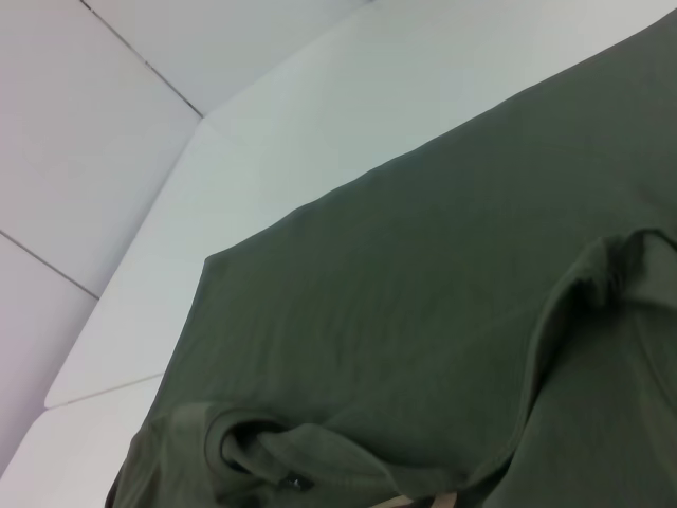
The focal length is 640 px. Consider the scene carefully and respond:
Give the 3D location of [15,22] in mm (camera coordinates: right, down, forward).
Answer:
(-460, -326, 902)

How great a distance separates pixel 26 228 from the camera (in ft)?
2.889

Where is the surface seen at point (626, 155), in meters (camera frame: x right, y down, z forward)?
(0.174, -0.062, 0.400)

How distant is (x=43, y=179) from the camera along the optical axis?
91.0 cm

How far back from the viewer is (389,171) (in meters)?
0.586

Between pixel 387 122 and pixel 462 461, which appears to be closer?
pixel 462 461

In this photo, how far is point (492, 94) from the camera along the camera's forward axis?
1.806 feet

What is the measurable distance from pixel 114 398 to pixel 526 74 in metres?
0.513

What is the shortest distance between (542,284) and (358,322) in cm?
14.7

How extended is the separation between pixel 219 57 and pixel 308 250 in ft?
1.818

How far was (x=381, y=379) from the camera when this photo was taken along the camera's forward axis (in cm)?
41.9

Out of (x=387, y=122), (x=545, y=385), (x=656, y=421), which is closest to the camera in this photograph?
(x=656, y=421)

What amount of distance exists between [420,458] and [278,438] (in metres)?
0.113

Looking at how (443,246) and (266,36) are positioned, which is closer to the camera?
(443,246)

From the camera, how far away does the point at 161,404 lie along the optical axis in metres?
0.596

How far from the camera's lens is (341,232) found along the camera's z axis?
576 millimetres

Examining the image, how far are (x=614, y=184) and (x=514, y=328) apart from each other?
109 millimetres

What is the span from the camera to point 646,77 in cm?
43.2

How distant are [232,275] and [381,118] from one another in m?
0.228

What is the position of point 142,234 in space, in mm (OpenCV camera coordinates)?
(-307, -33, 974)

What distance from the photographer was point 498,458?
0.325 meters

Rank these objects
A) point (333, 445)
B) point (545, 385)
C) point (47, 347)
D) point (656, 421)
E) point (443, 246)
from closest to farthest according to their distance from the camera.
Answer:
point (656, 421) < point (545, 385) < point (333, 445) < point (443, 246) < point (47, 347)

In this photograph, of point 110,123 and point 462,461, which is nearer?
point 462,461
